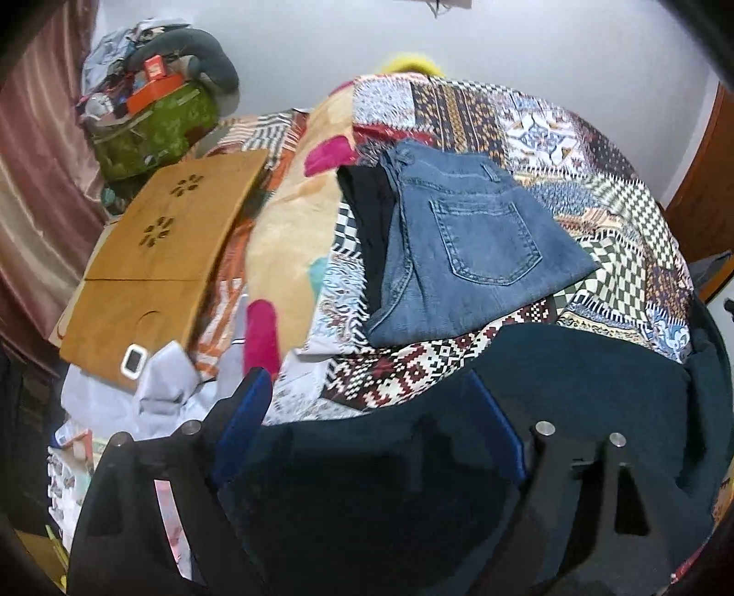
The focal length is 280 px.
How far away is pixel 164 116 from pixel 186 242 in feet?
3.01

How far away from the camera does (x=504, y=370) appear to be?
17.4 cm

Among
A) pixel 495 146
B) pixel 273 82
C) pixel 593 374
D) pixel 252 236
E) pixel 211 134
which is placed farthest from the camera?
pixel 273 82

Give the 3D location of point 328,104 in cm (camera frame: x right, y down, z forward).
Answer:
(-8.7, -42.0, 51.2)

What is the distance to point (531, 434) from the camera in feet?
0.21

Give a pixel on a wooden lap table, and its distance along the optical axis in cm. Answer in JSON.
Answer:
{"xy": [161, 257], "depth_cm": 35.3}

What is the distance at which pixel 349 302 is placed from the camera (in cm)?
29.6

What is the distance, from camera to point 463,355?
0.24 m

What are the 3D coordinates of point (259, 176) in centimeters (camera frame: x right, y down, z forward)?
(-21.1, -23.1, 48.5)

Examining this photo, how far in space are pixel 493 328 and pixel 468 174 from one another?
0.795 ft

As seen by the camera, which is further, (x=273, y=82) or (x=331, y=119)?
(x=273, y=82)

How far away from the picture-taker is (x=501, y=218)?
1.040 ft

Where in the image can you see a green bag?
[152, 129]

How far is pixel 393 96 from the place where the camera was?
45.7 cm

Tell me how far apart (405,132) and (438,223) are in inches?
9.76

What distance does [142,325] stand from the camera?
0.955 feet

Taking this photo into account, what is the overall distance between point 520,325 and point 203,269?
379mm

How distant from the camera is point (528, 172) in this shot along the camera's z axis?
1.401 ft

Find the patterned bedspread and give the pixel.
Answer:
(620, 206)

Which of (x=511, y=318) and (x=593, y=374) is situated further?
(x=511, y=318)
